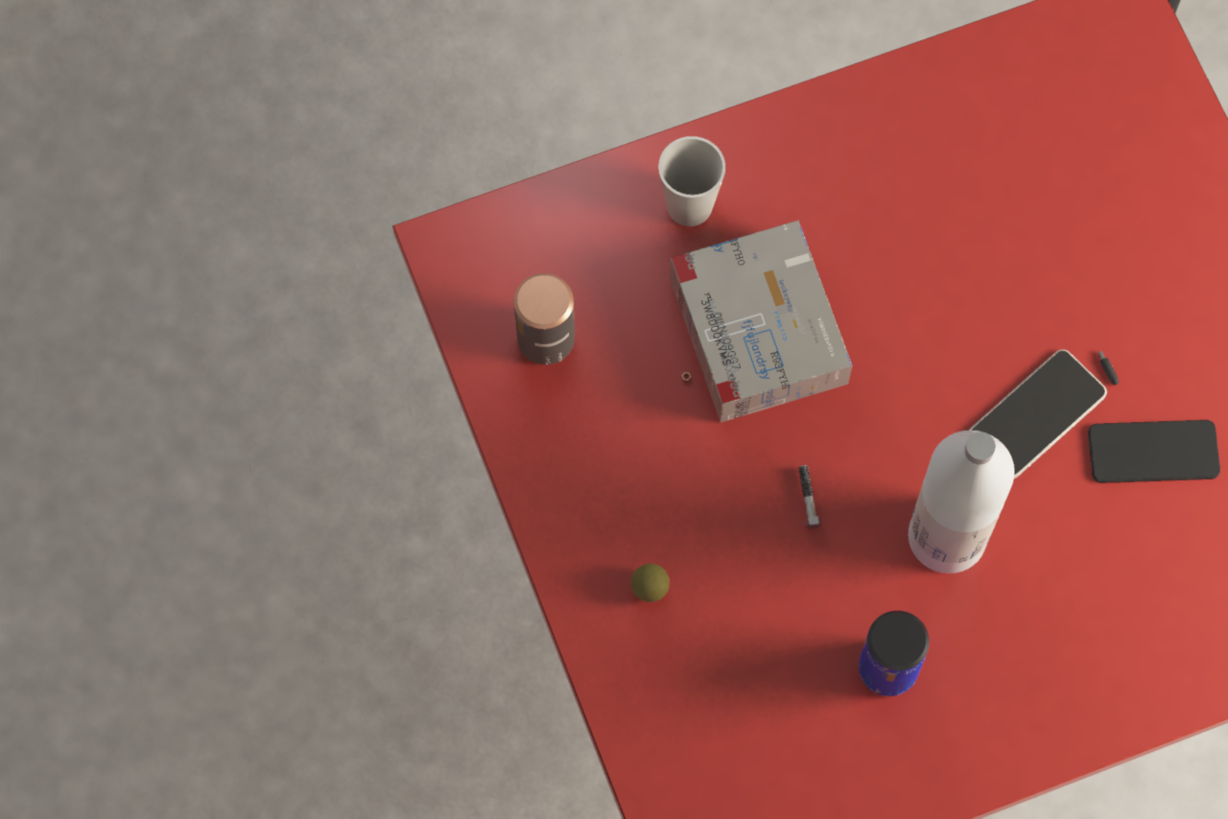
What distance separates the bottle at x=960, y=501 from the camera? Answer in feet. Just the number. Answer: 9.8
Is the gap between the camera and the ball at x=649, y=582 smaller than 15 ft? Reply YES or NO. Answer: YES.
Of point x=91, y=642 and the plug at x=1108, y=368, which sits deeper in the scene? Answer: point x=91, y=642
